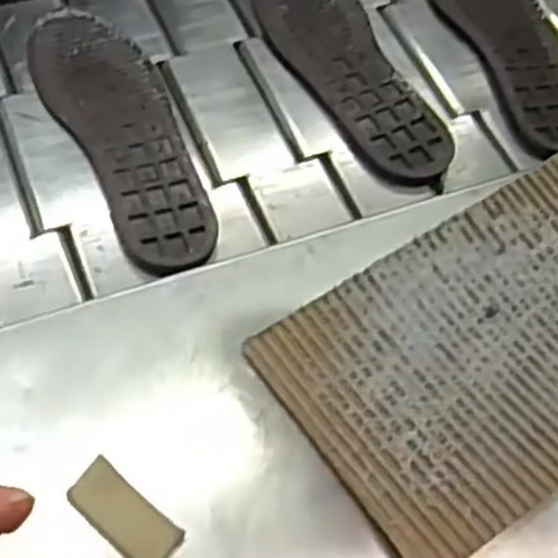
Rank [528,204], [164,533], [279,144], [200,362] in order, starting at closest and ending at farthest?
1. [164,533]
2. [200,362]
3. [528,204]
4. [279,144]

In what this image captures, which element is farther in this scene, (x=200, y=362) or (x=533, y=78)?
(x=533, y=78)

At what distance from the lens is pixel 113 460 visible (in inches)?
18.08

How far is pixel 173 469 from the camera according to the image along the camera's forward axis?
463mm

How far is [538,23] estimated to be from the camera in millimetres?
740

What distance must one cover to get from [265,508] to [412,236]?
0.620 feet

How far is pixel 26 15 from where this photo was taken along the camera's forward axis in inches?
27.36

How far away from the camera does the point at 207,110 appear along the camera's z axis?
0.658m

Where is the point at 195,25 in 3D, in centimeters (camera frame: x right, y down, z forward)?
(-6.6, -20.3, 71.1)

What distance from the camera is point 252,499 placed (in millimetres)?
462

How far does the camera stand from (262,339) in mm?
507

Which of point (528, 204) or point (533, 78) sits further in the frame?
point (533, 78)

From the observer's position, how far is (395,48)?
2.367ft

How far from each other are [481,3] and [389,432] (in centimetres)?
42.1

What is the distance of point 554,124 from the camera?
67.8 centimetres

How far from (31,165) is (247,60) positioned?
0.190m

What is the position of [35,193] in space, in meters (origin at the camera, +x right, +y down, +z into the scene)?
(-0.165, -0.058, 0.601)

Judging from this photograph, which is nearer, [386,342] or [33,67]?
[386,342]

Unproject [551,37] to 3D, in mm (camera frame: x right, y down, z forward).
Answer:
(217, -192, 728)

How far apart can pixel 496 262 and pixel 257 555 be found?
0.229 metres

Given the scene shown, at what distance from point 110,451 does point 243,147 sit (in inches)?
10.52

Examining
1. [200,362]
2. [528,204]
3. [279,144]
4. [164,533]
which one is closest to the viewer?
[164,533]

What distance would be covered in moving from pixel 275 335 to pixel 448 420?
0.342 feet
